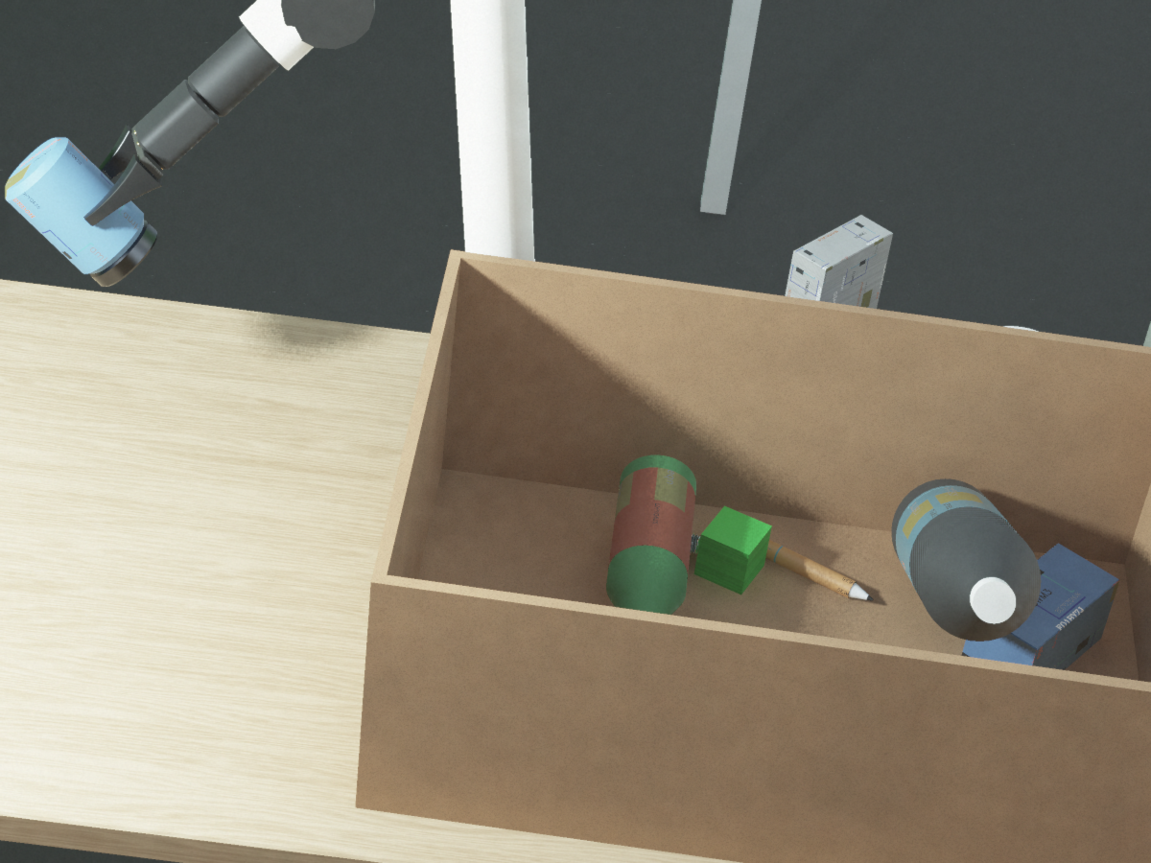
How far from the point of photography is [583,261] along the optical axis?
391.1cm

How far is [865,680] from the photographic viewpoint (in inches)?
65.30

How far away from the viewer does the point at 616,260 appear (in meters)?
3.923

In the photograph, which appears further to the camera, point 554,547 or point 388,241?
point 388,241

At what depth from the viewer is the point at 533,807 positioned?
1.765 metres

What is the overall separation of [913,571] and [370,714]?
0.425 meters

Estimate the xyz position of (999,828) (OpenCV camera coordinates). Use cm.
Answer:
(29.8, 27.9, 173.4)

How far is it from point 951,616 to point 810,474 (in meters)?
0.302

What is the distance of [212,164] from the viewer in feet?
13.185

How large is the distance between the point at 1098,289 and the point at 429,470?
2.297 meters

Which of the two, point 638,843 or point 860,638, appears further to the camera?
point 860,638

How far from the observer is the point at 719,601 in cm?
199.2

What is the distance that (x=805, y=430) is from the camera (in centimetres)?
202.6

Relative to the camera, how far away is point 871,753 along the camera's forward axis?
5.578 ft

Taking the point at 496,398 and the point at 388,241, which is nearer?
the point at 496,398

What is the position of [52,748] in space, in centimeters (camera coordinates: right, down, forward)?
(-38.1, 23.1, 179.7)

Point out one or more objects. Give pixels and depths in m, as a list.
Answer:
- cube (733, 549): 1.980 m

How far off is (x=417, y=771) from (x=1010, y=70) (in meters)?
3.066
